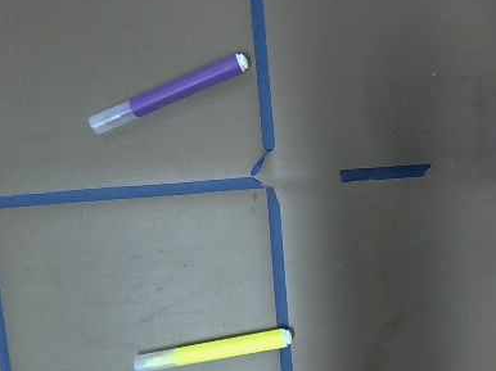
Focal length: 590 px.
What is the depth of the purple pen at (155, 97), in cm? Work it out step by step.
Actual size ≈ 13.7 cm
Endpoints: (90, 126), (247, 59)
Apparent size = √((247 − 90)² + (126 − 59)²) = 171 px
Depth = focal length × actual size ÷ apparent size = 590 × 13.7 ÷ 171 = 47.3 cm
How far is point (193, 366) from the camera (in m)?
0.506
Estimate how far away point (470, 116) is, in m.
0.478
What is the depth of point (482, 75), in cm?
47.4
